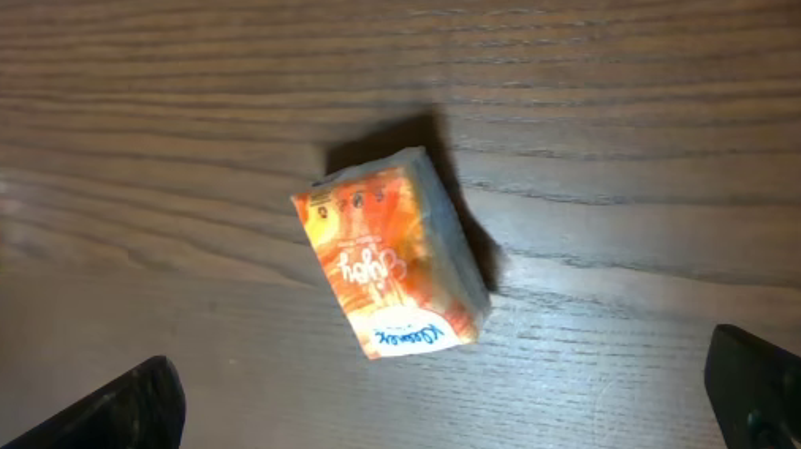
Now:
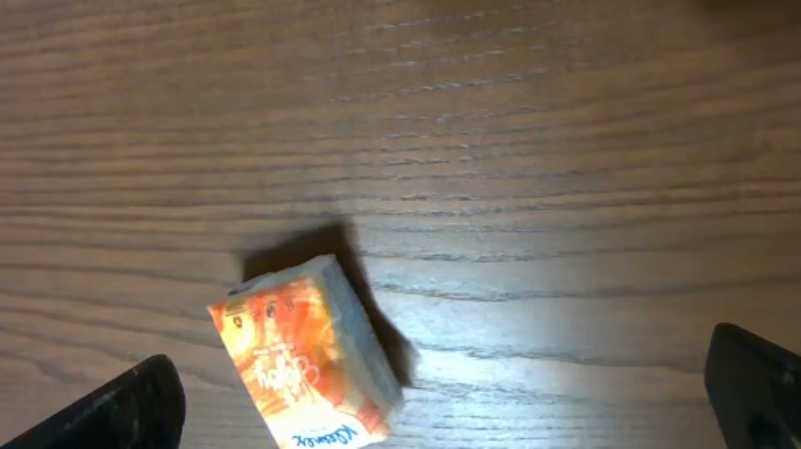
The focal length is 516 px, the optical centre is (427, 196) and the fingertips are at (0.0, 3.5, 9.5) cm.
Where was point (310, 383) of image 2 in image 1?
[396, 279]
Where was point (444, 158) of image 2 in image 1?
[554, 39]
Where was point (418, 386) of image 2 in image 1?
[506, 293]
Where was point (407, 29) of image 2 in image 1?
out of view
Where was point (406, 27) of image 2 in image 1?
out of view
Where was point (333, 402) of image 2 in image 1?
[419, 300]
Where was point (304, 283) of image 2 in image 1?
[394, 173]
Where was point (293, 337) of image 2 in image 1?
[381, 229]
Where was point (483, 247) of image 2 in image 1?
[591, 144]
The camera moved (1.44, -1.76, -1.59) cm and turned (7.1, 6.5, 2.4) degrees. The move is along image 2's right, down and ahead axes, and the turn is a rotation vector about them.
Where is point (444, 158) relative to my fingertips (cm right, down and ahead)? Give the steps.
Same point in image 1: (554, 39)
Lens distortion: small
Corrected for the turn = (554, 39) rotated by (-7.1, -6.5, -2.4) degrees = (486, 105)
Disparity in y = 105 - 158 = -53 px
Pixels from centre = 105 - 196 = -91 px
Depth = (focal length × move down - pixels from centre × move ahead) / disparity = (516 × (-1.76) - (-91) × (-1.59)) / (-53) = (-908.16 - 144.69) / (-53) = -1052.85 / (-53) = 19.9 cm
Right of the camera = (x - centre x) × depth / focal length = (444 - 427) × 19.9 / 516 = 0.7 cm
Down from the camera = (y - centre y) × depth / focal length = (158 - 196) × 19.9 / 516 = -1.5 cm
From the fingertips = (right, down, depth) - fingertips = (0.7, -1.5, 19.9) - (0.0, 3.5, 9.5) = (0.7, -5.0, 10.4) cm
Would closing now pinch that exact spot? no
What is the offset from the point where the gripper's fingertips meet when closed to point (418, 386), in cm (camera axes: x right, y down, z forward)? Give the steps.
Same point in image 1: (506, 293)
Lens distortion: small
Corrected for the turn = (506, 293) rotated by (-7.1, -6.5, -2.4) degrees = (454, 357)
Disparity in x = 454 - 418 = 36 px
Pixels from centre = 454 - 427 = 27 px
Depth = (focal length × move right - pixels from centre × move ahead) / disparity = (516 × 1.44 - 27 × (-1.59)) / 36 = (743.04 - (-42.93)) / 36 = 785.97 / 36 = 21.8 cm
Right of the camera = (x - centre x) × depth / focal length = (418 - 427) × 21.8 / 516 = -0.4 cm
Down from the camera = (y - centre y) × depth / focal length = (386 - 196) × 21.8 / 516 = 8.0 cm
From the fingertips = (right, down, depth) - fingertips = (-0.4, 8.0, 21.8) - (0.0, 3.5, 9.5) = (-0.4, 4.5, 12.3) cm
Would closing now pinch that exact spot? no
